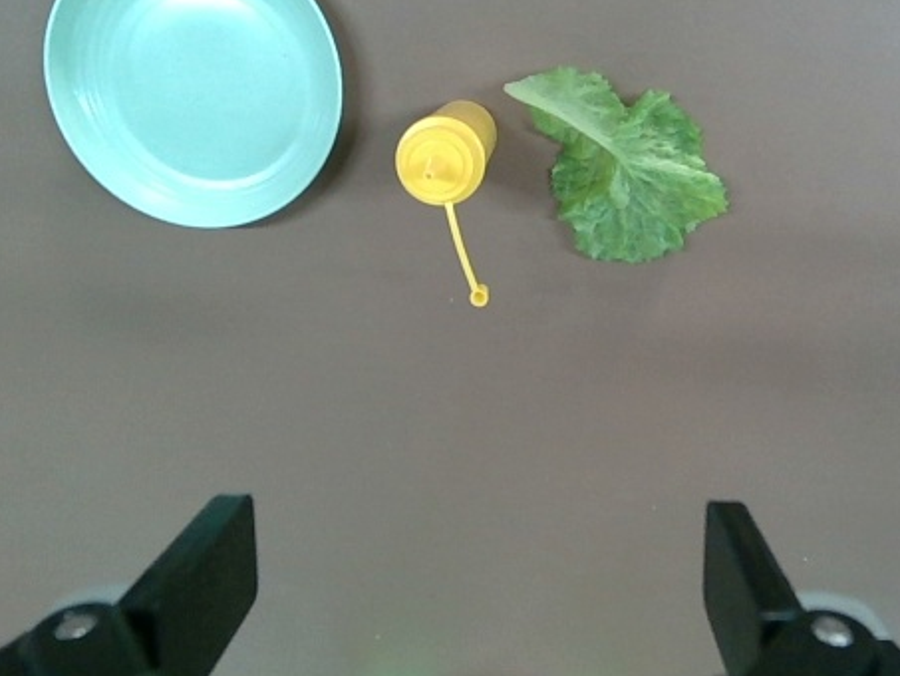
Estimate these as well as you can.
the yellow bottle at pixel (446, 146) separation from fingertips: 25.7 cm
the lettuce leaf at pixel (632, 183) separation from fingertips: 39.0 cm
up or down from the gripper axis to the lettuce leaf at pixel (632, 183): up
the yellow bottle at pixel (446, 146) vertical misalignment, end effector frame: up by 7.9 cm
